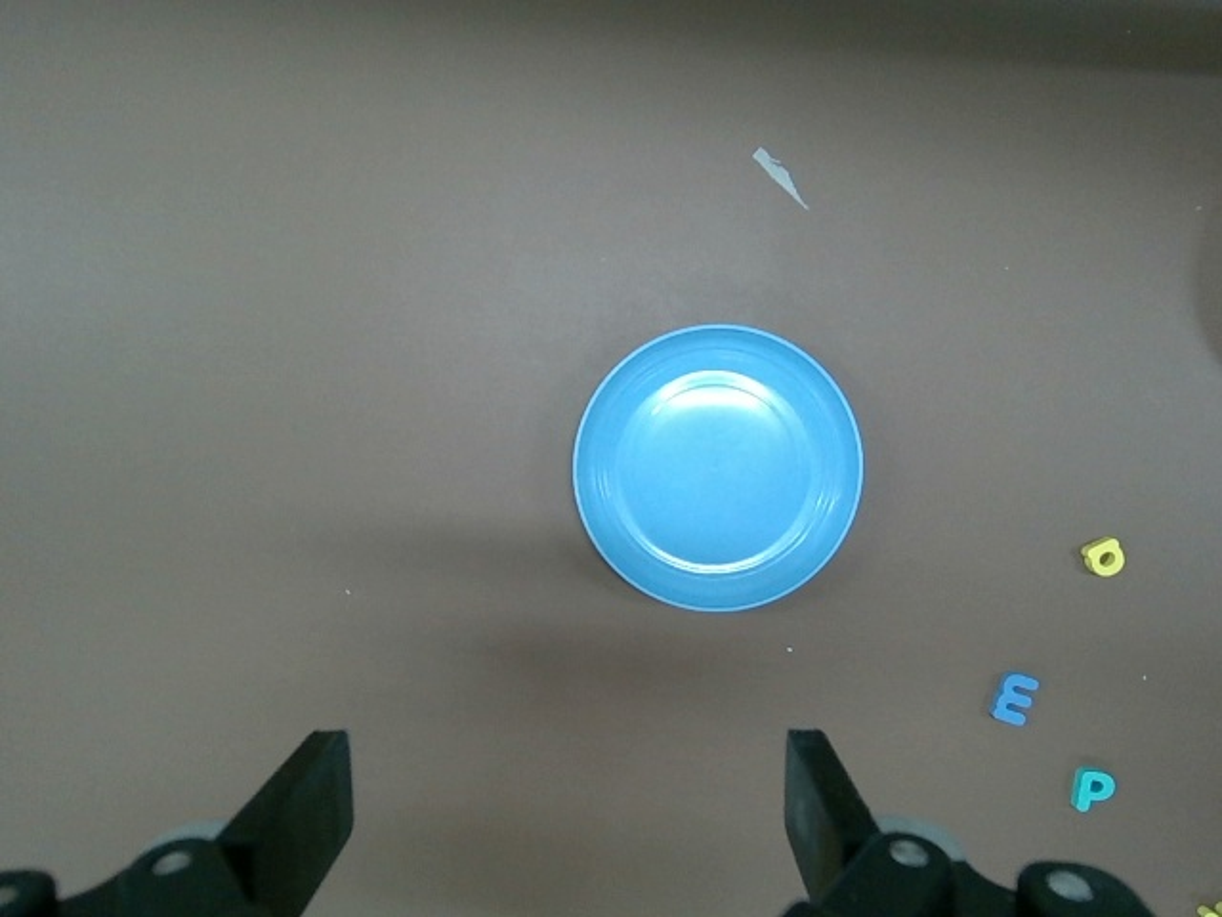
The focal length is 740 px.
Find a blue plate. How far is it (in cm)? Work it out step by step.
Position in the image: (718, 440)
Opposite edges: (573, 468), (862, 468)
Apparent size = 862 - 573 = 289 px
True size ≈ 19.8 cm
Distance = focal length × true size / apparent size = 740 × 19.8 / 289 = 50.7 cm
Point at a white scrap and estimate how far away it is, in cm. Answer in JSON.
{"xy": [778, 172], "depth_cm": 51.4}
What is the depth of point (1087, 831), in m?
0.55
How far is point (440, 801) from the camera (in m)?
0.55
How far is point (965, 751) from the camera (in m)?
0.55
